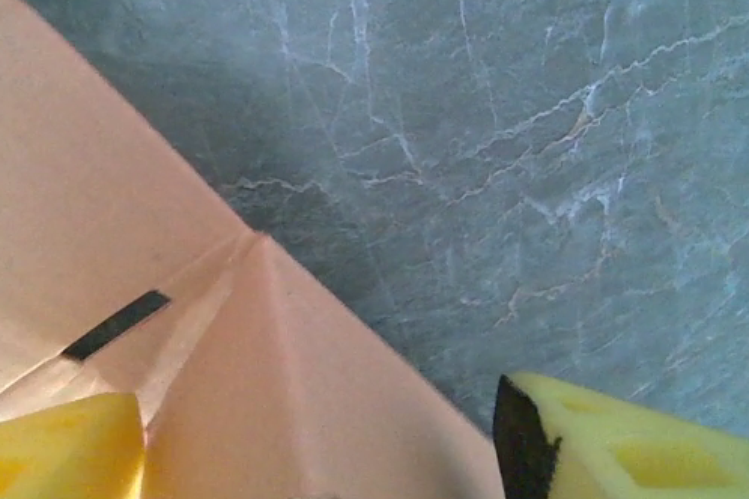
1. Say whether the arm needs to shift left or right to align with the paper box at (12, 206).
Left.
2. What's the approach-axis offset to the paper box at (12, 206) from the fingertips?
1.7 centimetres.
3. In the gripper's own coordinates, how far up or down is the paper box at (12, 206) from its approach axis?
Up by 2.6 centimetres.
